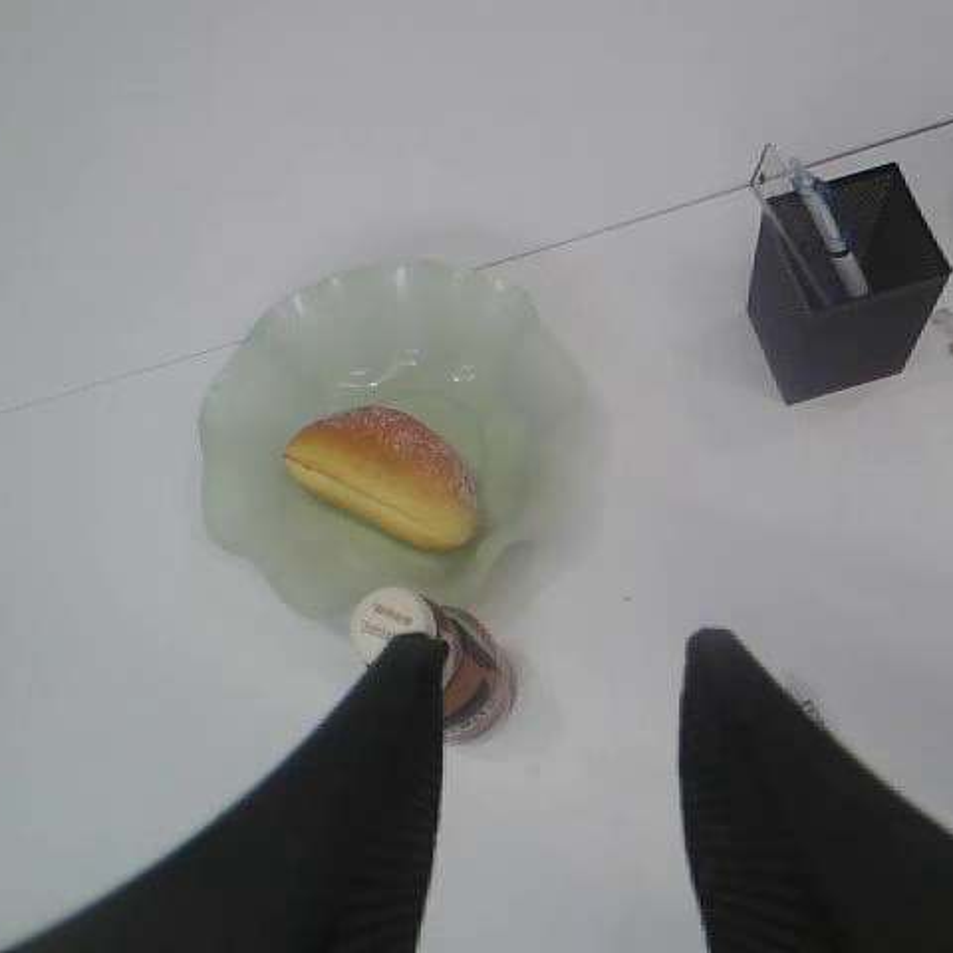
If this photo were printed on thin paper and viewed from the printed side, on which side would the pen holder located at (x=824, y=346) be: right or left?
(A) right
(B) left
(A) right
A puck slides from the pen holder located at (x=824, y=346) horizontally toward the right border of the image. Will it go over the image's central vertical line?
(A) no
(B) yes
(A) no
